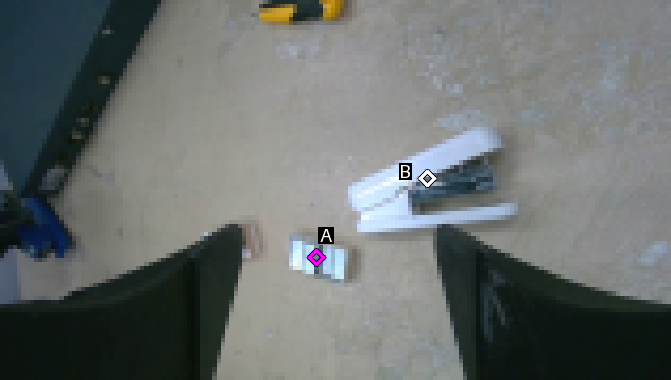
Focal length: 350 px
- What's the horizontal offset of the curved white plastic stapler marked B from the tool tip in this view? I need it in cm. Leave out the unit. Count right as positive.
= 5.5
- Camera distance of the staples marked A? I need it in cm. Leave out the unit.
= 27.9
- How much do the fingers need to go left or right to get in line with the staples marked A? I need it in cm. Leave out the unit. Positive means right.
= -1.9
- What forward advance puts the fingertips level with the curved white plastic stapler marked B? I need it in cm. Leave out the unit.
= 6.2
